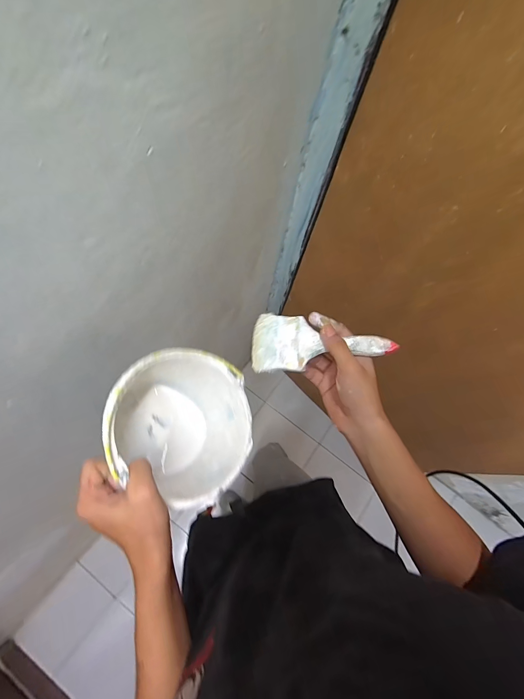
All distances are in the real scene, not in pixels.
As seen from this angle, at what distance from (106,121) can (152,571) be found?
39.6 cm

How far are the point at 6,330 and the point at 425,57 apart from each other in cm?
54.0

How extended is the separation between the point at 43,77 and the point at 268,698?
1.298 feet

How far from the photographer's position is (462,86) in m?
0.37

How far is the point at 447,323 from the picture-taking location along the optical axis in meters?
0.62

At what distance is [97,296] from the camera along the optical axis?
357 mm

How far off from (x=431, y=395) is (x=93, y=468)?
73.5 centimetres

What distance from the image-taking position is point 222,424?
47.0cm

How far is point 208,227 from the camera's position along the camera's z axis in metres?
0.46

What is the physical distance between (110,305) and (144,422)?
18.6 cm

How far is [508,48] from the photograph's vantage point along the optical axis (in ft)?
1.07

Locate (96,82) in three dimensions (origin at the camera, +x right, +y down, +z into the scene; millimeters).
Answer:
(-113, -182, 218)

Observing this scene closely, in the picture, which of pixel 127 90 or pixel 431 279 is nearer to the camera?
pixel 127 90

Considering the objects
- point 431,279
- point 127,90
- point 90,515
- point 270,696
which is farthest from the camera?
point 431,279

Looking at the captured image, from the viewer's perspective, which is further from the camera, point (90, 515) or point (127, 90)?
point (90, 515)

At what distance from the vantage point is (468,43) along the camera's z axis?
34.6 centimetres

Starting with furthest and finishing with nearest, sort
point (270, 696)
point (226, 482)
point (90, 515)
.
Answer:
point (226, 482)
point (90, 515)
point (270, 696)

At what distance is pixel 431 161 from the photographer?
0.45 meters

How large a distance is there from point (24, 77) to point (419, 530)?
0.52 m

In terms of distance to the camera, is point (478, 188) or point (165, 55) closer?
point (165, 55)

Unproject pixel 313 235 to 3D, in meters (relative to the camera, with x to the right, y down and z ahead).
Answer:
(0.118, -0.263, 0.736)

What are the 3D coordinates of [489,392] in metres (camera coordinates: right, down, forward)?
(0.466, 0.088, 0.657)

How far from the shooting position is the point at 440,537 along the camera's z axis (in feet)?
1.17
